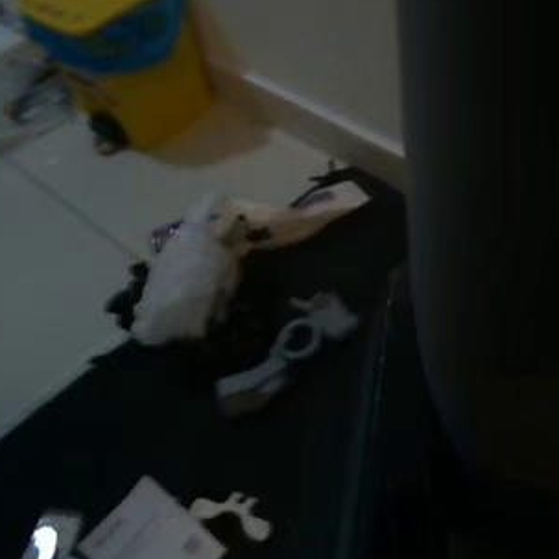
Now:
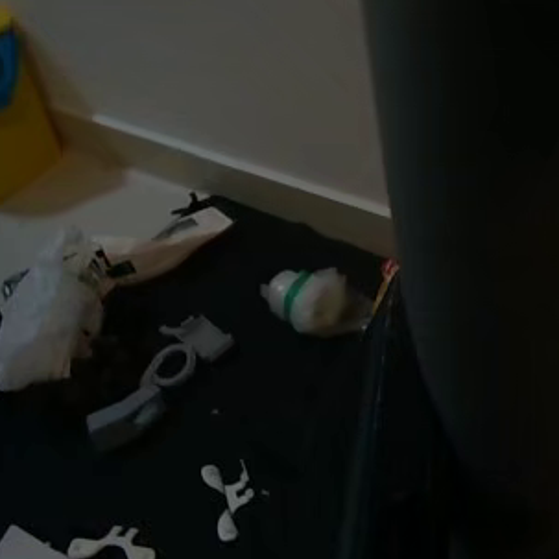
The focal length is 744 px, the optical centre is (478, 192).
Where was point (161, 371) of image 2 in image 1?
[289, 344]
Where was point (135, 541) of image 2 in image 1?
[253, 511]
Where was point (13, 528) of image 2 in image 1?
[146, 478]
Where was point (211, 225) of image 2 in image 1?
[348, 200]
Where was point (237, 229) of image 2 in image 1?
[372, 206]
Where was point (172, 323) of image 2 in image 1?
[302, 296]
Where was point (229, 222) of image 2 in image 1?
[366, 198]
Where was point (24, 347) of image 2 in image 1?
[168, 307]
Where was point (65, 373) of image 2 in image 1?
[201, 334]
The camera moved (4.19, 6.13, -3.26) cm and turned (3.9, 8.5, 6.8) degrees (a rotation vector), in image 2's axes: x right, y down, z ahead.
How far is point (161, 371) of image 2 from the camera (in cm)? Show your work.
Same point in image 1: (289, 344)
Lens distortion: small
Corrected for the turn = (289, 344) rotated by (-3.9, -8.5, -6.8) degrees = (186, 436)
Disparity in y = 436 − 371 = 65 px
Pixels from centre = 436 − 192 = 244 px
Depth = (focal length × move down − pixels from centre × move ahead) ÷ disparity = (744 × 6.13 − 244 × (-3.26)) ÷ 65 = (4560.72 − (-795.44)) ÷ 65 = 5356.16 ÷ 65 = 82.4 cm
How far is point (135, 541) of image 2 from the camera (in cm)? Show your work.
Same point in image 1: (253, 511)
Lens distortion: small
Corrected for the turn = (253, 511) rotated by (-3.9, -8.5, -6.8) degrees = (163, 627)
Disparity in y = 627 − 541 = 86 px
Pixels from centre = 627 − 192 = 435 px
Depth = (focal length × move down − pixels from centre × move ahead) ÷ disparity = (744 × 6.13 − 435 × (-3.26)) ÷ 86 = (4560.72 − (-1418.1)) ÷ 86 = 5978.82 ÷ 86 = 69.5 cm
